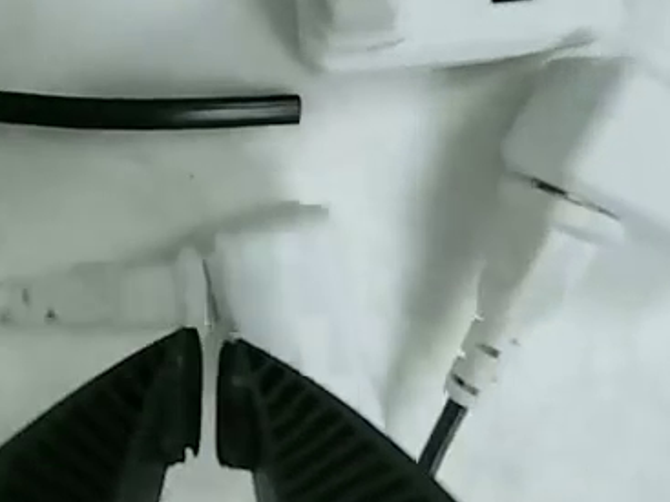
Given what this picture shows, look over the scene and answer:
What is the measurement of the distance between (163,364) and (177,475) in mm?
42

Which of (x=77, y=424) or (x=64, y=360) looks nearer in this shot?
(x=77, y=424)

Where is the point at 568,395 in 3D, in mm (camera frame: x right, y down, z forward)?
(44, 27, 160)

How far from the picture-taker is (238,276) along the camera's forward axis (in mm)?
139

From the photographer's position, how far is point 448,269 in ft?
0.507

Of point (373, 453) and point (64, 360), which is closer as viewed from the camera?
point (373, 453)

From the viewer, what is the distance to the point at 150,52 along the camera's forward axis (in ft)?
0.472

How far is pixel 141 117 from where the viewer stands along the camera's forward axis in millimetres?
139

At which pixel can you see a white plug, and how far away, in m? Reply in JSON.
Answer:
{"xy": [86, 298], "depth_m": 0.148}

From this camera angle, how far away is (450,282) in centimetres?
15.5

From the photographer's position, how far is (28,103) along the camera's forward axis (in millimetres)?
138

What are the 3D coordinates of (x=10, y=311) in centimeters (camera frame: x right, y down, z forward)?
(-6.0, 1.1, 14.7)

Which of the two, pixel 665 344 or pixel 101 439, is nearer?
pixel 101 439

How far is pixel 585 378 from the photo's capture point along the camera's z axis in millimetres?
160

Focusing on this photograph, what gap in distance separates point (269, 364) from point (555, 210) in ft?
0.169

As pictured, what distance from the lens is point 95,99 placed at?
5.47 inches

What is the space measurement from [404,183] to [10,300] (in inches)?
2.97
